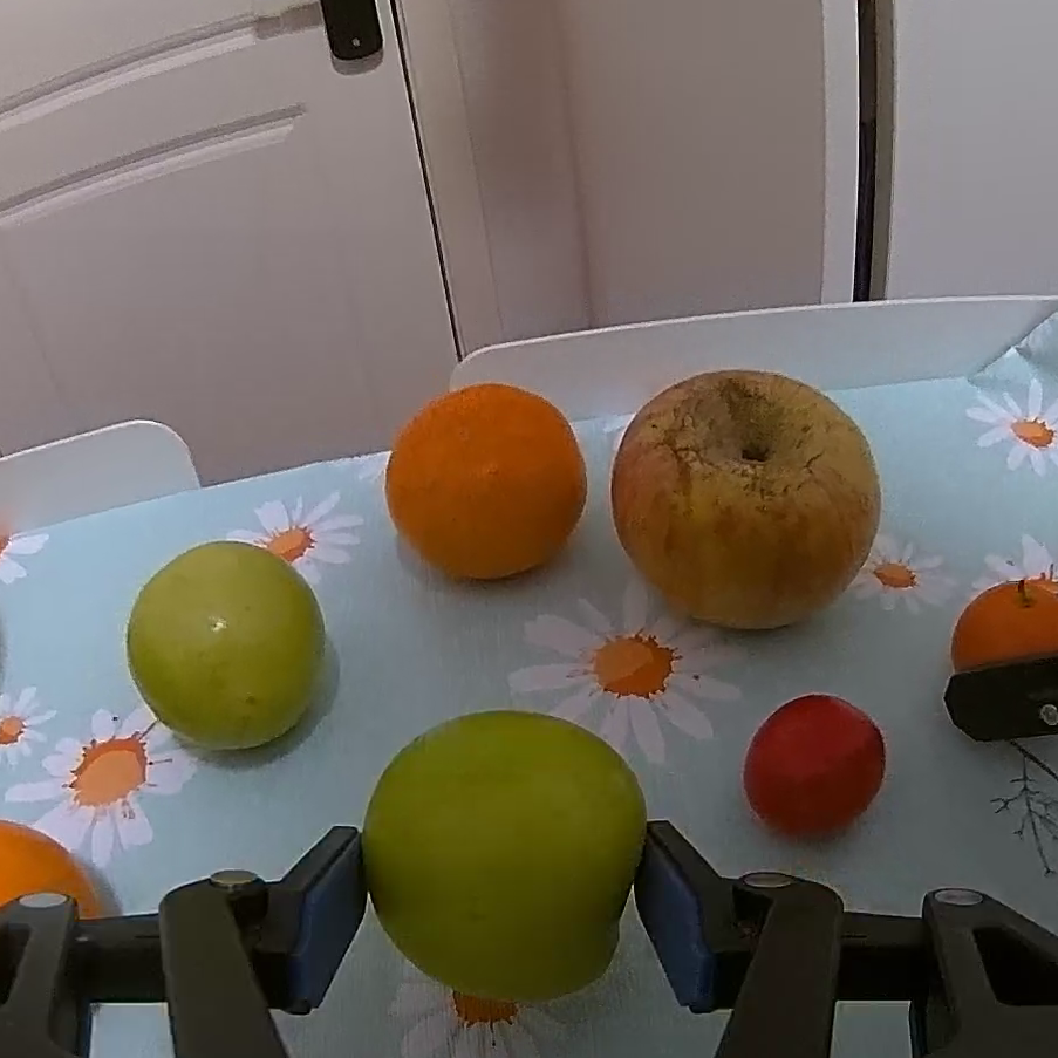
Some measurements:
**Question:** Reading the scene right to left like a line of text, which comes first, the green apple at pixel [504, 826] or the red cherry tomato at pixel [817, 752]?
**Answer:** the red cherry tomato

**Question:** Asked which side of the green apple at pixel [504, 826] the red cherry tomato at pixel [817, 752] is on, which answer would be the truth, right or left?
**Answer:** right

